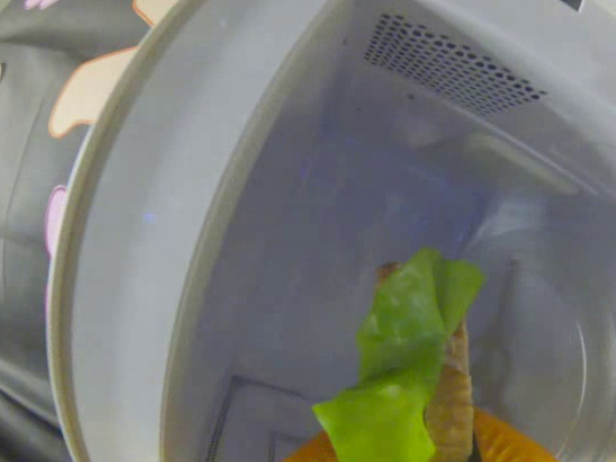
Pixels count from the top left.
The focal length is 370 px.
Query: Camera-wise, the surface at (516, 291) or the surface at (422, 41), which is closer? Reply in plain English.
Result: The surface at (422, 41), I think.
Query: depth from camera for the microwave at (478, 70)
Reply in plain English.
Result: The microwave at (478, 70) sits about 9.2 centimeters away.
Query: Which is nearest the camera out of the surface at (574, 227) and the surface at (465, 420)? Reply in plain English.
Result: The surface at (465, 420).
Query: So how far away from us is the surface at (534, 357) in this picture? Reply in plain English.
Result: Roughly 15.8 centimeters from the viewpoint.
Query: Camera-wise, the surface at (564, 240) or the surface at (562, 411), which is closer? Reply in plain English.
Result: That would be the surface at (562, 411).
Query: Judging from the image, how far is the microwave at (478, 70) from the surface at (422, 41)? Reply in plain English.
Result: Somewhere around 2.0 centimeters.
